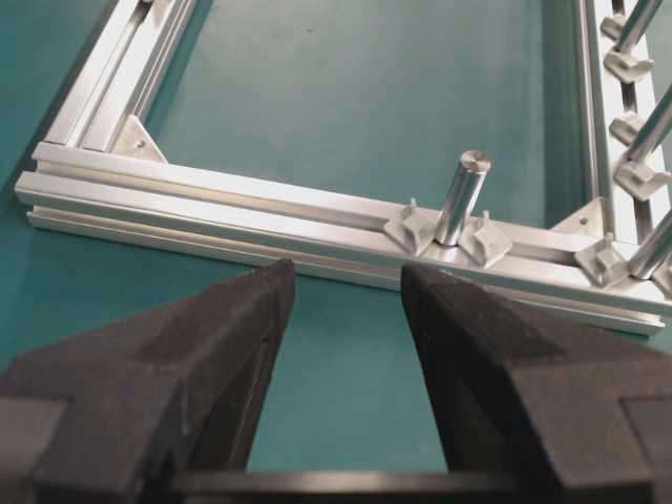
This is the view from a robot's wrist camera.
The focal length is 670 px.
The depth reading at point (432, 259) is 30 centimetres.
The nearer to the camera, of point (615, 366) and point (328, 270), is point (615, 366).
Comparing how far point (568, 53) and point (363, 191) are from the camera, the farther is point (568, 53).
